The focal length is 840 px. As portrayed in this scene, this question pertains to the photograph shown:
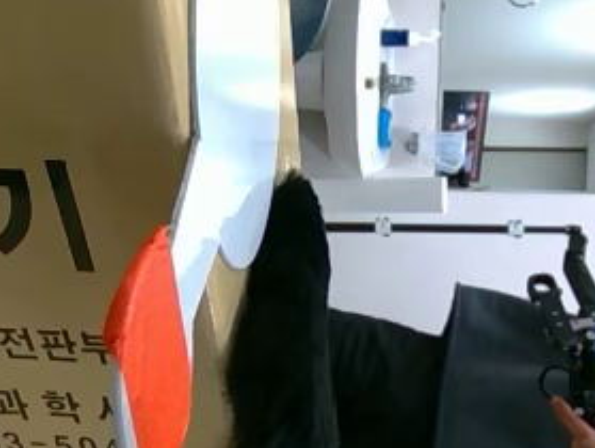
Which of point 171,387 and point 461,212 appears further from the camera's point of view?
point 461,212

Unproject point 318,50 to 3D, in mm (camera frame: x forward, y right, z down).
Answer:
(2273, 59, -462)

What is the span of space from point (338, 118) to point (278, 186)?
6.695 feet

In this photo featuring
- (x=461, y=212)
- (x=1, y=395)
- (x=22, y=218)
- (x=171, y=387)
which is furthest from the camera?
(x=461, y=212)

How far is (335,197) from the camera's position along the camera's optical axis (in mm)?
2270

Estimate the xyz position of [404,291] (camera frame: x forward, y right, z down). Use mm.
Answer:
(2455, 316, 200)

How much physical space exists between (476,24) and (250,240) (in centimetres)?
246.9

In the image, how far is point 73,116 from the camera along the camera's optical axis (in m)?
0.115

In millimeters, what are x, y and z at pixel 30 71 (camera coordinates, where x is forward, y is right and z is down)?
(111, -34, -20)

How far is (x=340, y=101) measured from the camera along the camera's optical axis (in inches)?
86.27

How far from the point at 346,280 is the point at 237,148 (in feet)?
7.711

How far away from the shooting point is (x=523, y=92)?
2.664 metres

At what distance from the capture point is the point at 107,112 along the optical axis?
4.48 inches

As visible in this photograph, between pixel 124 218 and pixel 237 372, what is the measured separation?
37mm

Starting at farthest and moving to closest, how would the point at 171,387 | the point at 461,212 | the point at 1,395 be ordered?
1. the point at 461,212
2. the point at 1,395
3. the point at 171,387

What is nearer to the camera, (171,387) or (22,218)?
(171,387)

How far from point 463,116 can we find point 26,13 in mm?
2566

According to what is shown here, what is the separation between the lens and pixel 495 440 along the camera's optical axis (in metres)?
0.887

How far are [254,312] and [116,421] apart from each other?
2.64 inches

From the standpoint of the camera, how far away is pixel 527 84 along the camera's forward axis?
8.673ft

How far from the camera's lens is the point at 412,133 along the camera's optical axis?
7.959 ft

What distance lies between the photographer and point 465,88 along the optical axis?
2.648 metres
